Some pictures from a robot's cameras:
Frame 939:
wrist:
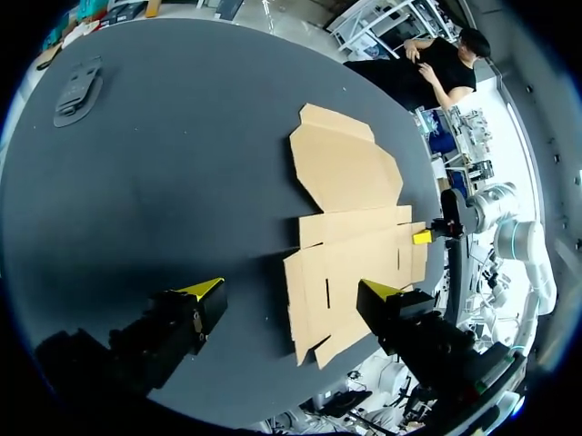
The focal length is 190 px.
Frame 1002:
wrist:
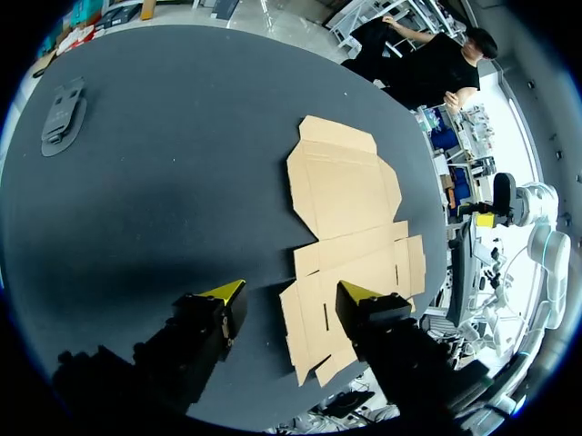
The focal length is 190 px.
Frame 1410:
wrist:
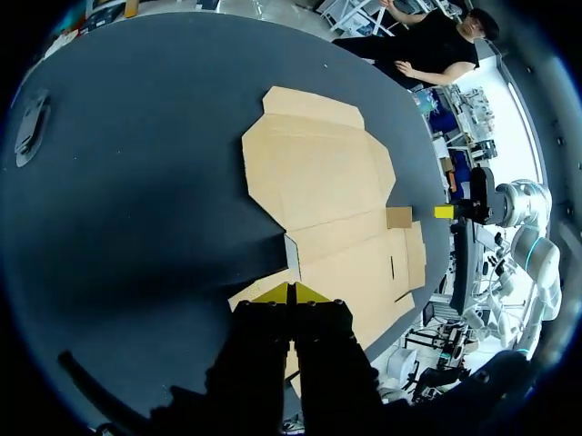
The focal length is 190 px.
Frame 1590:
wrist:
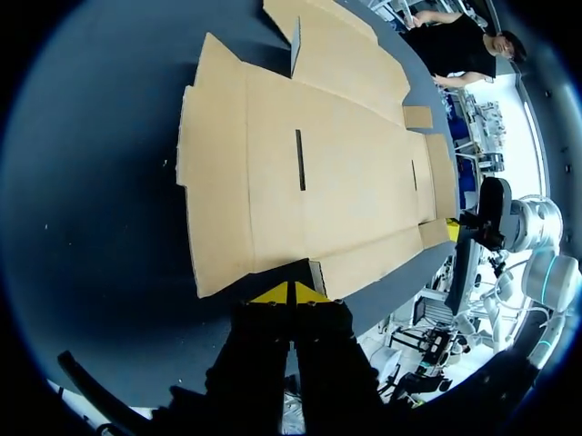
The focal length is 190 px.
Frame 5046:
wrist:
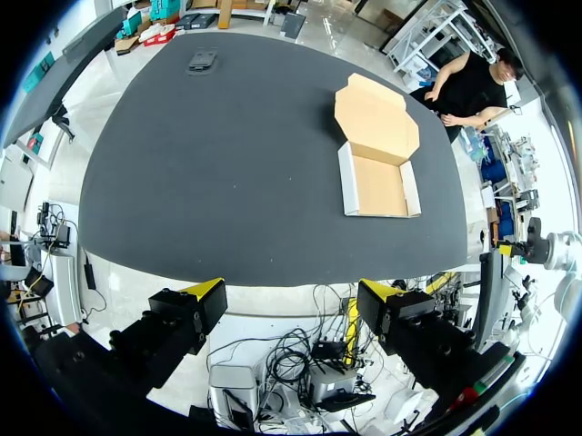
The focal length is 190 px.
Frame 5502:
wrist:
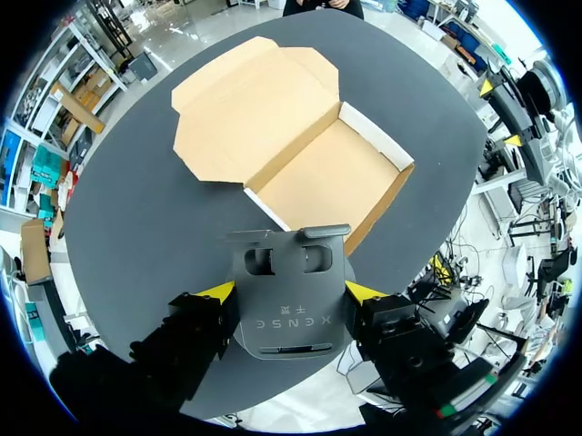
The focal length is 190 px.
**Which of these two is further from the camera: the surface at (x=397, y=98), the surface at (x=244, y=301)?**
the surface at (x=397, y=98)

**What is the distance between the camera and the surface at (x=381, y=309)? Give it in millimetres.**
62mm

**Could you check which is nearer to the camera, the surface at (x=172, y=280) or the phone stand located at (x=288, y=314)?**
the phone stand located at (x=288, y=314)

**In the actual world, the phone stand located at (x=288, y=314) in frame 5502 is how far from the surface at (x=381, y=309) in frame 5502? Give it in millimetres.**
48mm

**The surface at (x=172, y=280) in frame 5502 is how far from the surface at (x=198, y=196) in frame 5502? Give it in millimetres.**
140mm

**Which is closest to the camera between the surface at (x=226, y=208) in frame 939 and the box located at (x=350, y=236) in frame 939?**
the surface at (x=226, y=208) in frame 939

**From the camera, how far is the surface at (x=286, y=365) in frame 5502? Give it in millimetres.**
226mm

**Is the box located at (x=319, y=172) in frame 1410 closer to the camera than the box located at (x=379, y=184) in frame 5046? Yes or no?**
yes

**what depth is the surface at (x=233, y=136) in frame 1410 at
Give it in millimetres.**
180mm

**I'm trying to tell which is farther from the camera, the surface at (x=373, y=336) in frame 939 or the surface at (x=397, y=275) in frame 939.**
the surface at (x=397, y=275) in frame 939

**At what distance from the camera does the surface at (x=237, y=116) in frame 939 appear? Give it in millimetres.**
210mm

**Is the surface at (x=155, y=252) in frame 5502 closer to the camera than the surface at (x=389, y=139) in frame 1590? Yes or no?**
no

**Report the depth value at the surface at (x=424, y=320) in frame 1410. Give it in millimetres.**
1282mm

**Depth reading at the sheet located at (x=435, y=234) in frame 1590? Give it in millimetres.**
216mm

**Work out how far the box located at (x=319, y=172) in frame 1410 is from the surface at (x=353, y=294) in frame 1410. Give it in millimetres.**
169mm

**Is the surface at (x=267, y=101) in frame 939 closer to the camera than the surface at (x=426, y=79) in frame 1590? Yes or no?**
yes

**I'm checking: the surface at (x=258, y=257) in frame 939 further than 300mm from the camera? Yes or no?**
no

